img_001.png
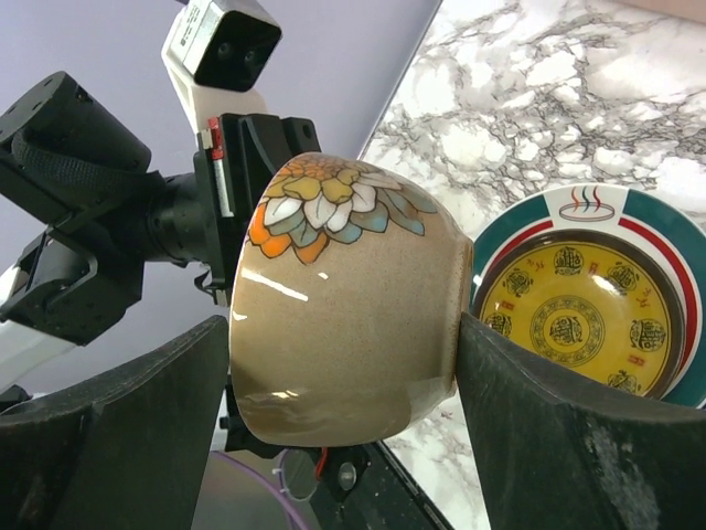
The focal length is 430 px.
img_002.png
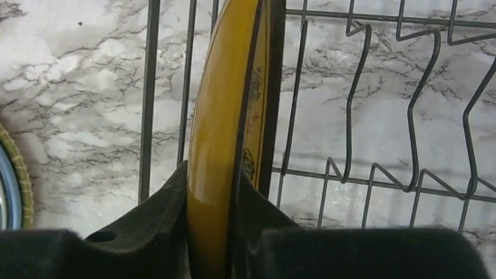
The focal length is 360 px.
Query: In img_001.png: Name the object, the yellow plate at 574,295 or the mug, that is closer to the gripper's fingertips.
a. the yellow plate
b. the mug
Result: b
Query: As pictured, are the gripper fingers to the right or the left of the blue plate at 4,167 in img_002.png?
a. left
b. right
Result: b
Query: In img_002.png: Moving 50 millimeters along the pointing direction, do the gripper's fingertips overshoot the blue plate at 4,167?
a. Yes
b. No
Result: b
